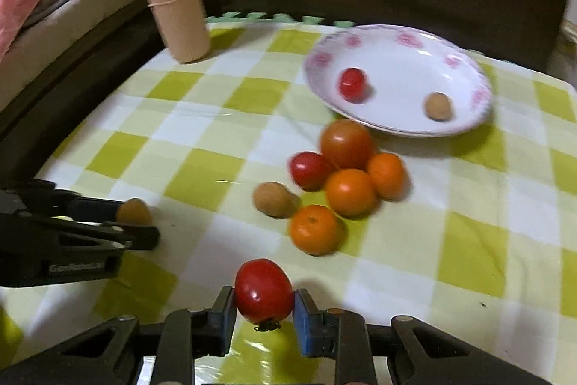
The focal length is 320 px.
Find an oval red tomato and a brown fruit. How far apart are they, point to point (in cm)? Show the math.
Oval red tomato: at (263, 290), depth ≈ 13.6 cm
Brown fruit: at (272, 199), depth ≈ 22.6 cm
Offset in the image plane ≈ 4.6 cm
Depth offset = 22.6 − 13.6 = 9.0 cm
Total distance = √(offset in the image plane² + depth offset²) = √(4.6² + 9.0²) = 10.1 cm
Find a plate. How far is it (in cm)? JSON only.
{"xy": [405, 64], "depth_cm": 29.2}
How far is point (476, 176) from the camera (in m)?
0.22
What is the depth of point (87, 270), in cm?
15.2
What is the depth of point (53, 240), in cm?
13.4
